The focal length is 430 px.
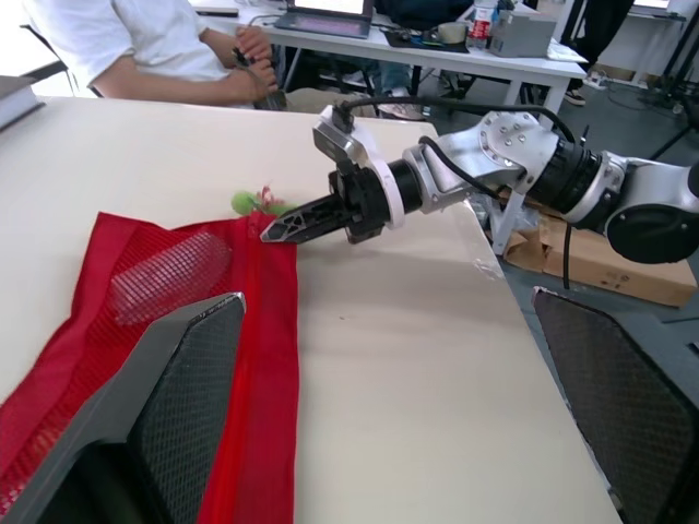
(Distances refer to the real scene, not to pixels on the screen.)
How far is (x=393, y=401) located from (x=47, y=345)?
0.23 m

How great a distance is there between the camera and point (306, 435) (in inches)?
10.24

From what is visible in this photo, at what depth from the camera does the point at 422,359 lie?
31.6 cm

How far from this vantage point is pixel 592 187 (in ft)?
1.14

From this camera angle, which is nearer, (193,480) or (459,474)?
(193,480)

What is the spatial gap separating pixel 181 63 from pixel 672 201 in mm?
984

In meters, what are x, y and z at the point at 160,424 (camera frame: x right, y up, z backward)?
(-0.028, -0.023, -0.062)

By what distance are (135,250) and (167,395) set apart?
33.9 cm

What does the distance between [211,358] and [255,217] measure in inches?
13.38

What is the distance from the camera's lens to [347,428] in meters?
0.27

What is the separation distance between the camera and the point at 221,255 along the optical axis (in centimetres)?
35.0

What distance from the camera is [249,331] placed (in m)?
0.30

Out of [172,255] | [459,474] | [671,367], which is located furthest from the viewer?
[172,255]

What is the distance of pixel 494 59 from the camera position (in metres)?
1.14

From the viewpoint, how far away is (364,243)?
41.6cm

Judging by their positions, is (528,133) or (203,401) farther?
(528,133)

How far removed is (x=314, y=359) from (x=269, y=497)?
9.9 centimetres

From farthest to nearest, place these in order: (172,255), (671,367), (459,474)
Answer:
(172,255)
(459,474)
(671,367)

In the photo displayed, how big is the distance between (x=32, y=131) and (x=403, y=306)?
21.17 inches

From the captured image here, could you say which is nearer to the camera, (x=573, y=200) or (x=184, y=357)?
(x=184, y=357)

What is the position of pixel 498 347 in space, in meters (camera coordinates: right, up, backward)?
(0.112, -0.064, -0.332)

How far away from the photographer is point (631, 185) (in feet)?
1.14

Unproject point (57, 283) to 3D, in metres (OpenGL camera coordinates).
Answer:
(-0.232, -0.014, -0.331)
